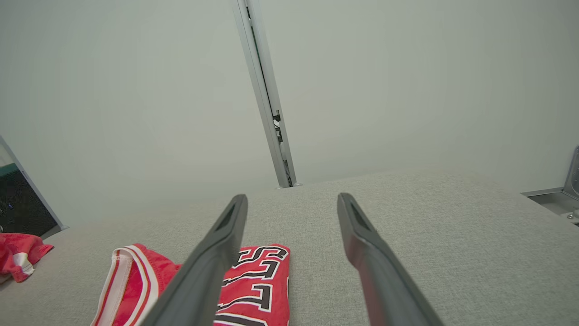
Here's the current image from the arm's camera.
> Of the spot at 137,311 and the spot at 449,93, which lies nearer to the camera? Answer in a sentence.
The nearer one is the spot at 137,311.
> how far the spot at 449,93 from the spot at 478,231
No need to be exact. Tell me briefly.
Estimated: 542 millimeters.
> What is the distance between the camera and the spot at 326,308? No need to be exact. Answer in a sentence.
The camera is 223 millimeters from the spot at 326,308.
> Depth to the spot at 327,64, please. No need to be exact. Tell me briefly.
Roughly 664 millimeters.
> The spot at 234,175 or the spot at 478,231: which one is nearer the camera? Answer in a sentence.
The spot at 478,231 is nearer.
> Tell me the distance from the viewpoint to the spot at 528,209. No need to be exact. Tell me briefly.
Estimated at 296 millimeters.
> Measure how far the spot at 326,308 and the spot at 327,64 are from each other. No need to be exact. Tell me briefly.
Roughly 626 millimeters in a straight line.
